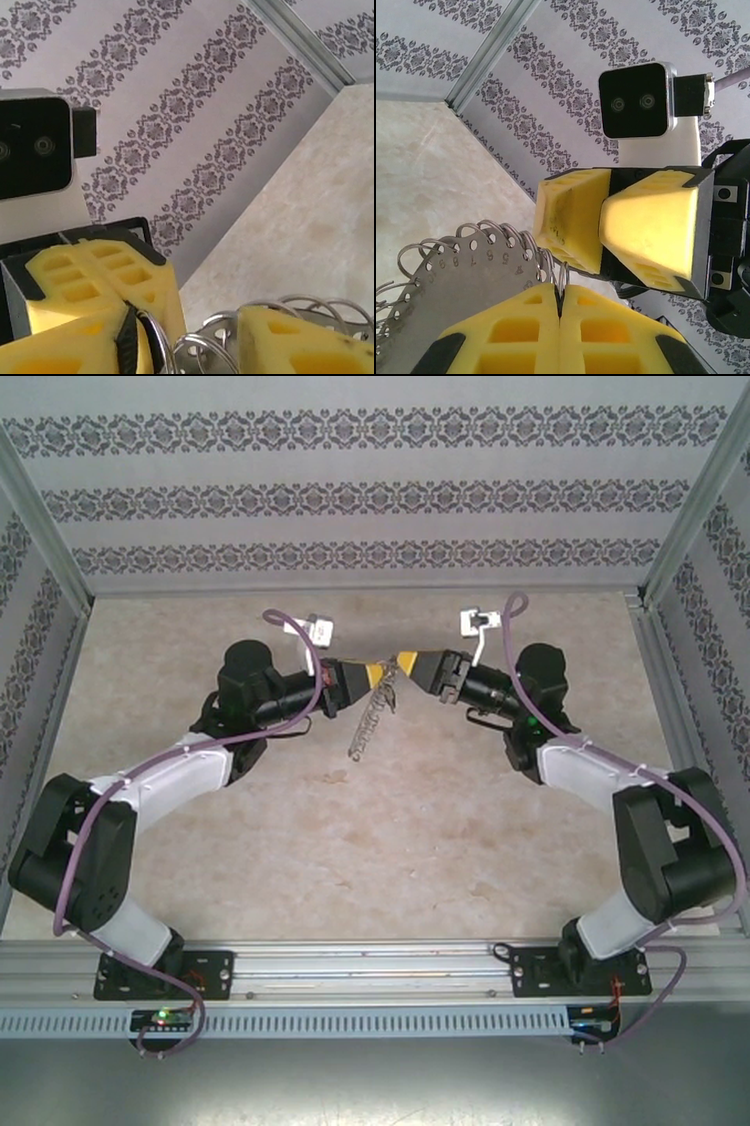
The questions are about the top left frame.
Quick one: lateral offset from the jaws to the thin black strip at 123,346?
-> left: 1.2 centimeters
